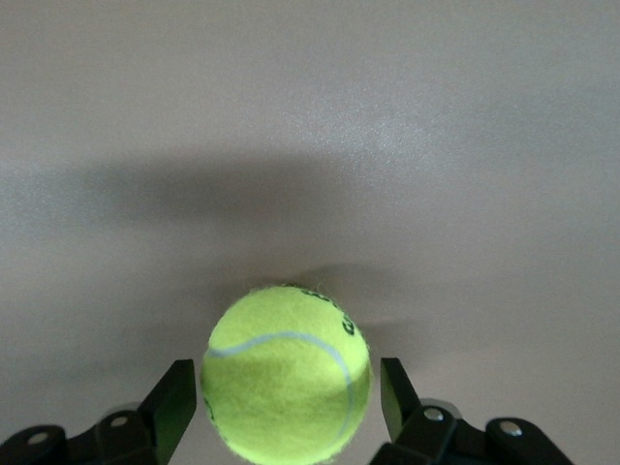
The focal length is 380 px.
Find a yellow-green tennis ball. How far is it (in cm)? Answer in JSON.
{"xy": [287, 375], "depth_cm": 12.4}
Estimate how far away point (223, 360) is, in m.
0.130
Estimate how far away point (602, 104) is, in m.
0.167
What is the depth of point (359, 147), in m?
0.168
